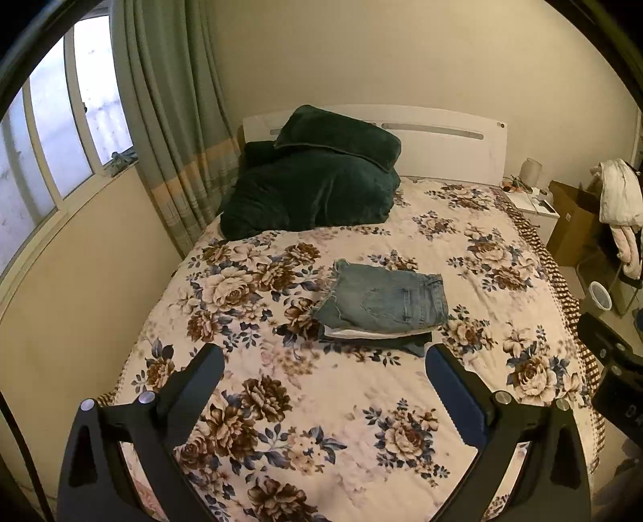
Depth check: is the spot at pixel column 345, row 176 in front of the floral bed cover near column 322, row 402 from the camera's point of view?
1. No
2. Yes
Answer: 1. No
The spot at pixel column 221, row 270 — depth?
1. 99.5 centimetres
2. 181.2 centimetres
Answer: 1. 99.5 centimetres
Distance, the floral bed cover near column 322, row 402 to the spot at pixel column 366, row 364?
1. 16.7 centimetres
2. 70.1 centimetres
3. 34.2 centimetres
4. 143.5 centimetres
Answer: 1. 16.7 centimetres
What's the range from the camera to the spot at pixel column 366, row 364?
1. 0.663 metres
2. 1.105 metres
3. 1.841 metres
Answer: 1. 0.663 metres
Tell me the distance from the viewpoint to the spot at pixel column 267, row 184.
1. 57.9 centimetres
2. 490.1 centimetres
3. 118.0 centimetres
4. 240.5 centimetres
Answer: 3. 118.0 centimetres
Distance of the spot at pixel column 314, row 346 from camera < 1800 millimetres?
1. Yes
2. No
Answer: 1. Yes
